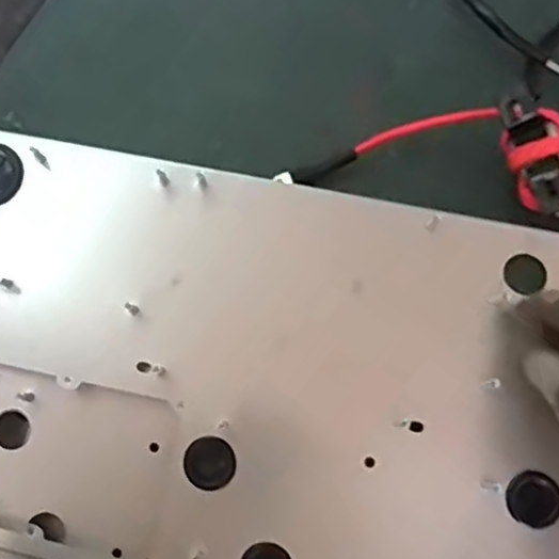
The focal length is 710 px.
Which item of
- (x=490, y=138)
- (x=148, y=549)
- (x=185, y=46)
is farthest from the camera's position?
(x=185, y=46)

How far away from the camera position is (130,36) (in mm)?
659

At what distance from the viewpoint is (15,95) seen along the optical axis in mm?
619

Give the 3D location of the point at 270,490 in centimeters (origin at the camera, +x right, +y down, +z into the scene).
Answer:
(-0.7, 12.1, 41.0)

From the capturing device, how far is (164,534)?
1.337 ft

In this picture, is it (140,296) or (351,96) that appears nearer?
(140,296)

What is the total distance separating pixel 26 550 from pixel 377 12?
56.0 cm

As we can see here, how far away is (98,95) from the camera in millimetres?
641

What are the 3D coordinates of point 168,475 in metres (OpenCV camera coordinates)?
(-0.068, 0.117, 0.421)

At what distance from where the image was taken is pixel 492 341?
42.3 cm

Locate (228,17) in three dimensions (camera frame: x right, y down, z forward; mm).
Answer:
(-51, -255, 682)

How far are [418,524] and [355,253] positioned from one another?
157mm

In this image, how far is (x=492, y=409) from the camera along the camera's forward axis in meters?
0.42

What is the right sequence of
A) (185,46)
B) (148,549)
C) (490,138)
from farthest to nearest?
(185,46), (490,138), (148,549)

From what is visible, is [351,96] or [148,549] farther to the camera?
[351,96]

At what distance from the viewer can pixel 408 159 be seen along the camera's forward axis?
61.7cm

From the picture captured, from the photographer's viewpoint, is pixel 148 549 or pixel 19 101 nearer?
pixel 148 549

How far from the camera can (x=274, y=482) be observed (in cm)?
41.1

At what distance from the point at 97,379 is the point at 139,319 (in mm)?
44

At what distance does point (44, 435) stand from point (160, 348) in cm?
9.6

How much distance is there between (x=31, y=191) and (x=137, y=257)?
83mm

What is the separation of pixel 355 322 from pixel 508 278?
0.09 metres

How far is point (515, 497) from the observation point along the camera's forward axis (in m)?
0.41
